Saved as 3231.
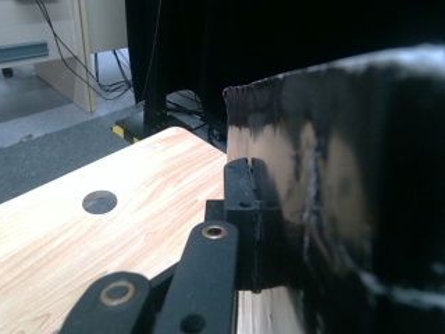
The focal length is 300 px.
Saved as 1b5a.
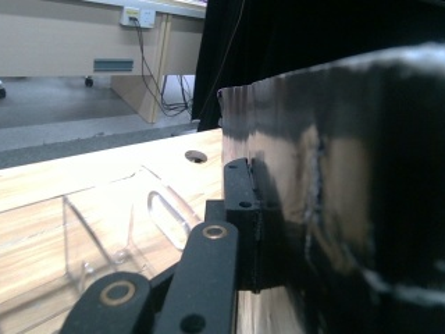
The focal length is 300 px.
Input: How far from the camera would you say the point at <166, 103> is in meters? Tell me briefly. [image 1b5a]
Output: 2.04 m, roughly.
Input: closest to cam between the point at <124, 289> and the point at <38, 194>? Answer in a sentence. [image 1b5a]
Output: That would be the point at <124, 289>.
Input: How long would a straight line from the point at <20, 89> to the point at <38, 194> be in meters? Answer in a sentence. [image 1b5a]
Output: I'd say 1.80 m.
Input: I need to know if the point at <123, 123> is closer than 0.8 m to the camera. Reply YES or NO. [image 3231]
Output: NO
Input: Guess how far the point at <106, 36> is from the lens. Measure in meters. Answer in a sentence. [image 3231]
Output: It's 1.54 m away.
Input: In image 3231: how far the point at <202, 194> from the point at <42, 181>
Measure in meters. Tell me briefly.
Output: Around 1.03 m.
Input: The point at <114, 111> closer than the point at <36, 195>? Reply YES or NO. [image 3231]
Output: NO
